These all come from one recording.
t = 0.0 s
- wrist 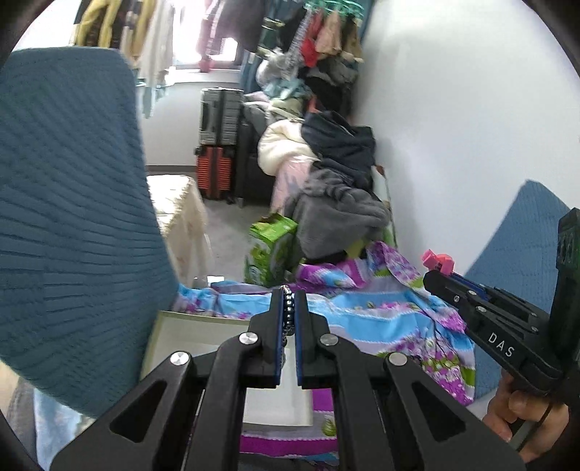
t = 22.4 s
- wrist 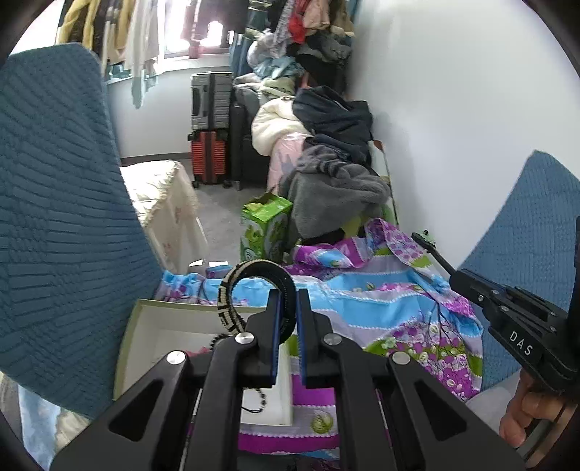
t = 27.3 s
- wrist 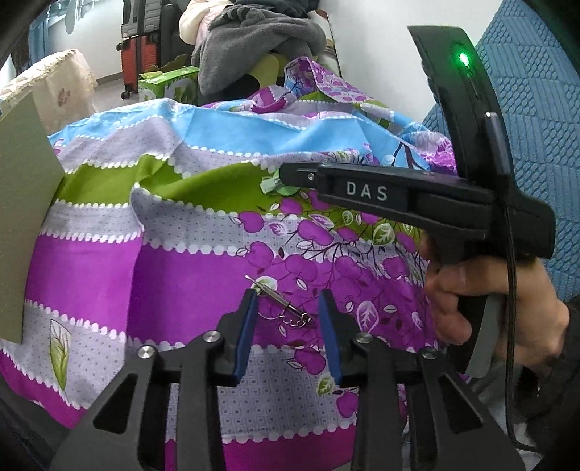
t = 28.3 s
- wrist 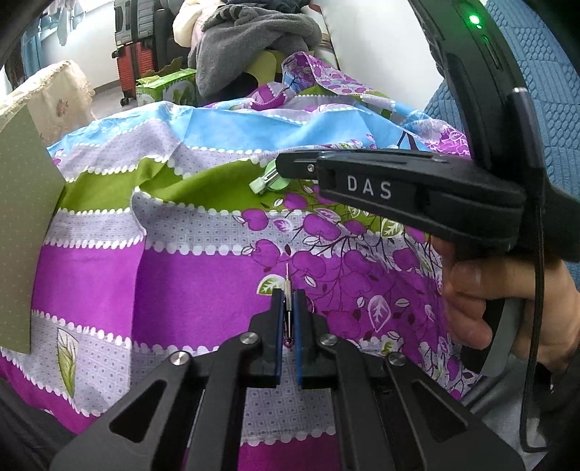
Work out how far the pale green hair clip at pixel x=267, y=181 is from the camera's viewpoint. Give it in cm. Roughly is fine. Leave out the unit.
16
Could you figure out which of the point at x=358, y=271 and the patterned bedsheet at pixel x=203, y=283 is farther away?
point at x=358, y=271
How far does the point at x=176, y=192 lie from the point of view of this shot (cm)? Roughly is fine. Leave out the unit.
13
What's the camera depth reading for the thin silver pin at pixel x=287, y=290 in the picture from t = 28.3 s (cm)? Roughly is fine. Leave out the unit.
13
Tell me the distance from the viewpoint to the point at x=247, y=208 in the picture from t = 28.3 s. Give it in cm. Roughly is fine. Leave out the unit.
16
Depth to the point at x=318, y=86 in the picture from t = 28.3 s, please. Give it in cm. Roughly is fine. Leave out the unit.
39
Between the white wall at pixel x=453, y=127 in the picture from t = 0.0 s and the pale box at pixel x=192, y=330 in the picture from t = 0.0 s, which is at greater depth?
white wall
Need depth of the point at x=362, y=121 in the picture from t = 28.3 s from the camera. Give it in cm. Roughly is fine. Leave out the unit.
22
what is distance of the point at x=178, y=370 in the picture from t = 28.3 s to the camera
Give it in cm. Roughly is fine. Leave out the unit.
6
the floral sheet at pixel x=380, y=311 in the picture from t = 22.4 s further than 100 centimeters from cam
No
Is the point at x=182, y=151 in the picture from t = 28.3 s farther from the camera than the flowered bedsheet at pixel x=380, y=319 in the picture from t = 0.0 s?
No
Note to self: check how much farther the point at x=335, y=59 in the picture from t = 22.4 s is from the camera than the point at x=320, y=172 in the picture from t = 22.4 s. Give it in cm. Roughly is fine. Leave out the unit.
33
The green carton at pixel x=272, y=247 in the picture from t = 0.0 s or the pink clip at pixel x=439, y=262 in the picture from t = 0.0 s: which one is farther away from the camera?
green carton
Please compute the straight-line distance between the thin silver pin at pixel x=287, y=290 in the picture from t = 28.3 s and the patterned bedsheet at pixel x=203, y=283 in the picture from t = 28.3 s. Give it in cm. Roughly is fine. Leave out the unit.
5
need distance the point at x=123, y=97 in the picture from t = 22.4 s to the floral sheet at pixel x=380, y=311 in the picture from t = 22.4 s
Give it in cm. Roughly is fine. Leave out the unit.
246
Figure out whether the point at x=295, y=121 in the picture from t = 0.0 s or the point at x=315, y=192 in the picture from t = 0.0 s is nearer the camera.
point at x=315, y=192 in the picture from t = 0.0 s
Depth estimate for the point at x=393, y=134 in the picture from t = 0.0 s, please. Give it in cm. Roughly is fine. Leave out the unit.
91
